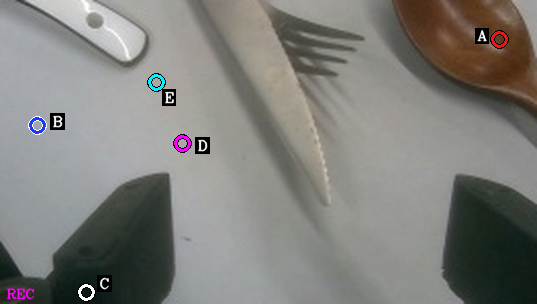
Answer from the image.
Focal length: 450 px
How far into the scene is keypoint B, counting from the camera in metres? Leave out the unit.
0.175
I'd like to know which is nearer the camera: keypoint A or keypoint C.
keypoint C
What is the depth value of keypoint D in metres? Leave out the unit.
0.172
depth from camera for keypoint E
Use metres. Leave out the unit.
0.178
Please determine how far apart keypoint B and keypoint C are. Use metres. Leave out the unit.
0.131
